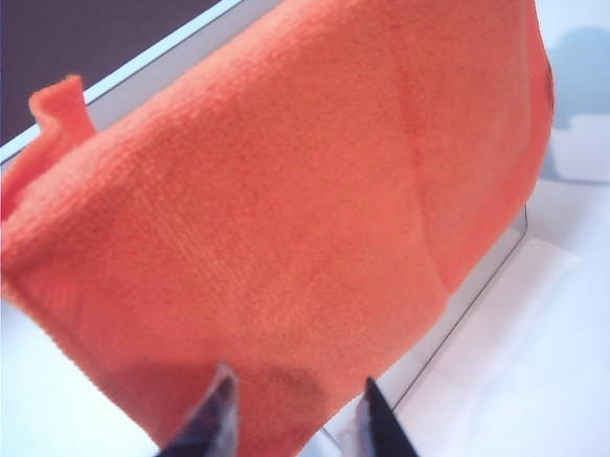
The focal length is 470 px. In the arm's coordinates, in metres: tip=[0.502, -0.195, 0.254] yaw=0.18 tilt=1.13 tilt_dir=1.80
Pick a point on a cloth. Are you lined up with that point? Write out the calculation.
Cloth: pixel (294, 186)
Going straight down, the gripper lands: below the picture
Gap right in the picture ~ -0.008 m
Gap up in the picture ~ 0.067 m
Picture right, in the arm's axes = (cos(yaw), sin(yaw)) = (cos(0.18), sin(0.18)) = (0.984, 0.179)
Picture up, in the arm's axes = (-sin(yaw), cos(yaw)) = (-0.179, 0.984)
Move = gap right * picture right + gap up * picture up = -0.008 * (0.984, 0.179) + 0.067 * (-0.179, 0.984) = (-0.020, 0.064) m
Goal = tip + move = (0.502, -0.195) + (-0.020, 0.064) = (0.482, -0.131) m
Length of the move = sqrt((-0.020)**2 + 0.064**2) = 0.067 m
Lined up (within 0.02 m)? 0.067 >= 0.02, so no
